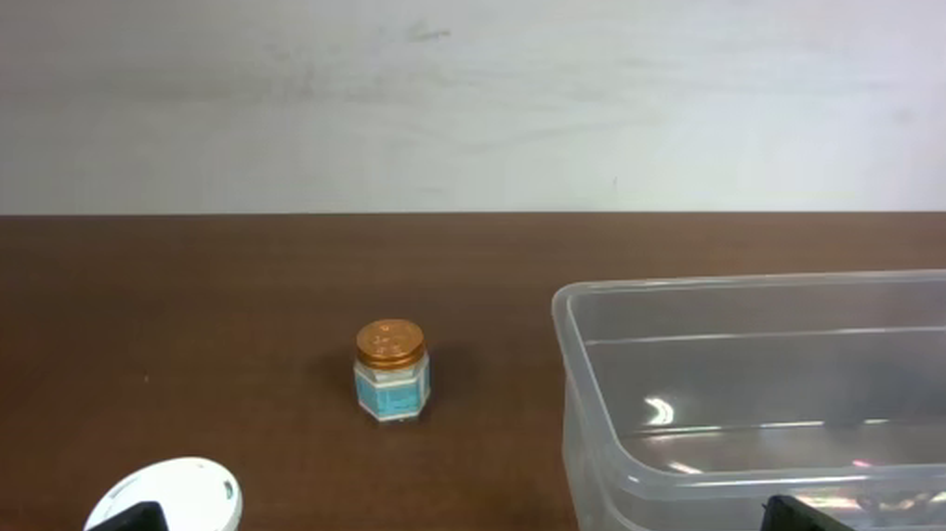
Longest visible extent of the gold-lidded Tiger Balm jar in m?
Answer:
Maybe 0.059 meters.
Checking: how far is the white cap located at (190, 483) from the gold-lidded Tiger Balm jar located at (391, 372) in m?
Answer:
About 0.181 meters.
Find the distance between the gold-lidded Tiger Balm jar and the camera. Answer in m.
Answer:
Looks like 0.340 meters.
